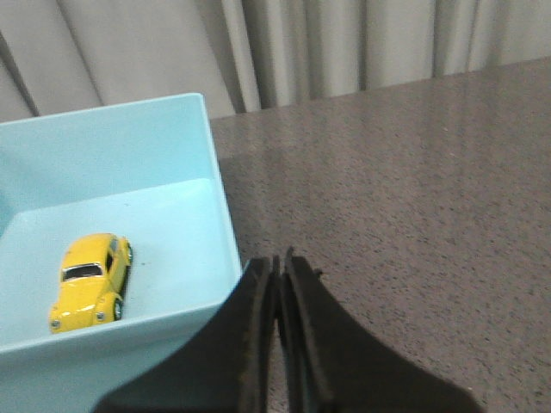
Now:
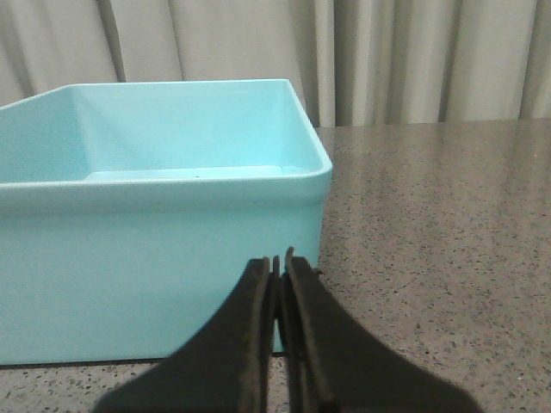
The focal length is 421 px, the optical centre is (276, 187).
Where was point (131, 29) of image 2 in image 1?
[24, 44]
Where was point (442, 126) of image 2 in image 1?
[362, 98]
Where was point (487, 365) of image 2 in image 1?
hidden
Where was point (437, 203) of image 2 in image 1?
[358, 206]
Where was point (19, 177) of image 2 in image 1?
out of view
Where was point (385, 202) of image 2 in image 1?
[311, 213]
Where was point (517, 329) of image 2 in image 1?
[423, 351]
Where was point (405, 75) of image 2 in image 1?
[321, 48]
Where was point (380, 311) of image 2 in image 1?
hidden
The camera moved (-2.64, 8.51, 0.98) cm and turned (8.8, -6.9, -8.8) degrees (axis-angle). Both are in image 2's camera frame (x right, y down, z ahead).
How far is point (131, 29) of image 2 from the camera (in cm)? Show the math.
In image 1: (24, 44)
Lens distortion: small
Without the rotation = (24, 44) rotated by (-8.8, 6.9, 8.8) degrees = (115, 90)
Disparity in y = 90 - 29 = 61 px
Pixels from centre = 90 - 187 = -97 px
Depth = (focal length · move down - pixels from centre · move ahead) / disparity = (421 · 8.51 - (-97) · 0.98) / 61 = (3582.71 - (-95.06)) / 61 = 3677.77 / 61 = 60.3 cm
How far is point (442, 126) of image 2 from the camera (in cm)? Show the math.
In image 1: (362, 98)
Lens distortion: small
Without the rotation = (362, 98) rotated by (-8.8, 6.9, 8.8) degrees = (422, 180)
Disparity in y = 180 - 126 = 54 px
Pixels from centre = 180 - 187 = -7 px
Depth = (focal length · move down - pixels from centre · move ahead) / disparity = (421 · 8.51 - (-7) · 0.98) / 54 = (3582.71 - (-6.86)) / 54 = 3589.57 / 54 = 66.5 cm
